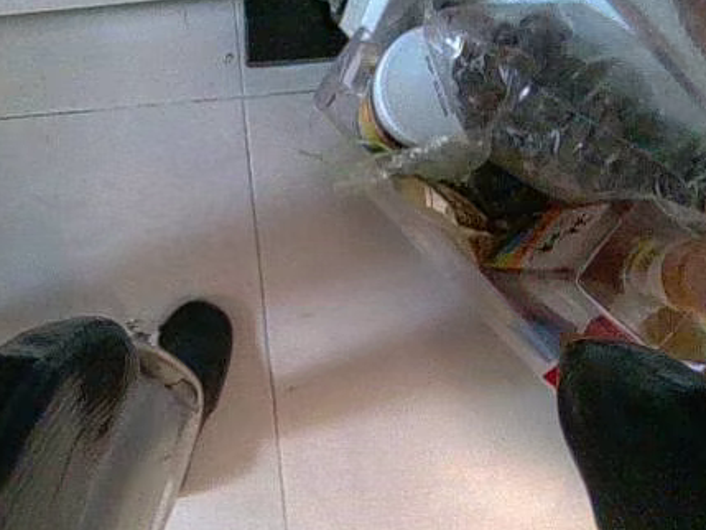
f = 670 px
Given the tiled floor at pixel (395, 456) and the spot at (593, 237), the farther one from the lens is the tiled floor at pixel (395, 456).
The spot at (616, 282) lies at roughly 41.3 cm from the camera.
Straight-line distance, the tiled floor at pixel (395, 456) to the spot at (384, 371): 8.7 cm.
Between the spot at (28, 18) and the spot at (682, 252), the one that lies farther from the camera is the spot at (28, 18).
